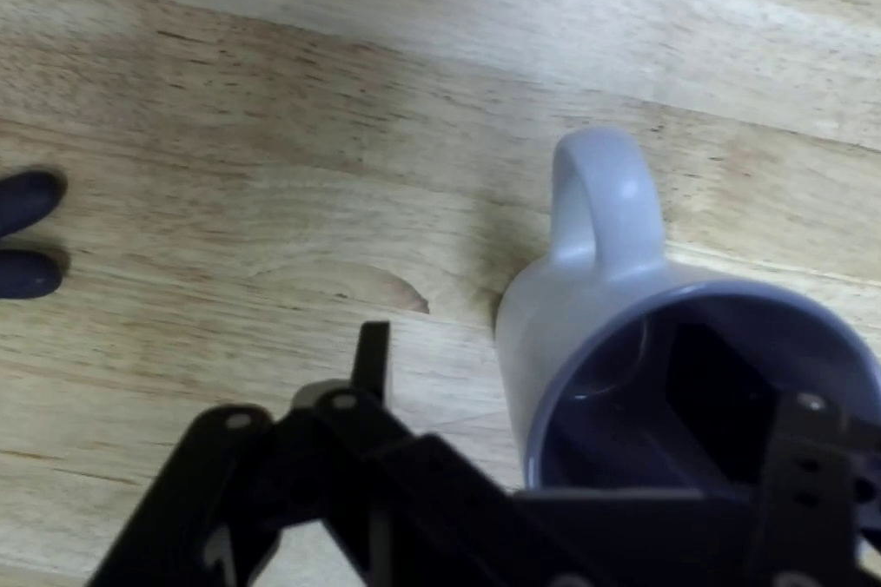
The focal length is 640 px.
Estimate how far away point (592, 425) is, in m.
0.251
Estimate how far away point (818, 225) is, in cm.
26.2
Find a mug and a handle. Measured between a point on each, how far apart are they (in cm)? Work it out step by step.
Mug: at (599, 303), depth ≈ 15.5 cm
Handle: at (606, 214), depth ≈ 15.6 cm
Offset across the image ≈ 2.2 cm
Depth offset = 15.6 − 15.5 = 0.1 cm
Distance = √(offset across the image² + depth offset²) = √(2.2² + 0.1²) = 2.2 cm
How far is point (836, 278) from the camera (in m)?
0.266
